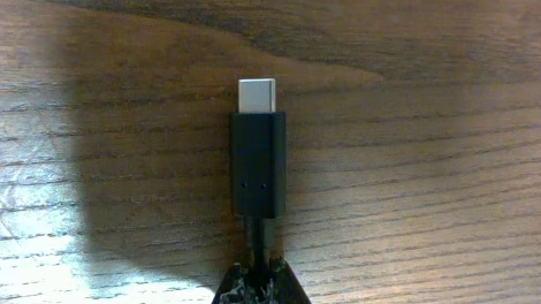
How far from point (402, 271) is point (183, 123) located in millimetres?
74

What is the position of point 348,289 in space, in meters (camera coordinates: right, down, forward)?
(0.021, 0.038, 0.104)

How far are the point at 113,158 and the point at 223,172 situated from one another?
2.5cm

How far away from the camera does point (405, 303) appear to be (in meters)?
0.111

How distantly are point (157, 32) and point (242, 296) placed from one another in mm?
56

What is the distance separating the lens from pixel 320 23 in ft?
0.269

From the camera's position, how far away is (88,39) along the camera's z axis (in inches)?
2.83

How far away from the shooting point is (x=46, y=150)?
7.6 centimetres

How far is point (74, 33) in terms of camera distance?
0.233ft

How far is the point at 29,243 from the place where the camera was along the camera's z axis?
8.0 centimetres

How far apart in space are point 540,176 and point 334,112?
0.066 meters

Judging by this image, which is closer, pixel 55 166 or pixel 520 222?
pixel 55 166

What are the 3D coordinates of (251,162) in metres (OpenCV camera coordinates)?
(-0.004, 0.002, 0.081)

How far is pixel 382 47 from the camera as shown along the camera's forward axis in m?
0.087

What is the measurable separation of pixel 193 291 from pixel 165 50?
59 millimetres

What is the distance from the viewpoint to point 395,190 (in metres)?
0.099

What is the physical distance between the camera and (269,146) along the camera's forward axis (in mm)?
80

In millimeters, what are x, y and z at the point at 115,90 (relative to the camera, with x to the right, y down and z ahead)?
(-32, -13, 76)

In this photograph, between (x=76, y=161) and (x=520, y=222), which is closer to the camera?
(x=76, y=161)

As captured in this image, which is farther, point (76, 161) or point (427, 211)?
point (427, 211)
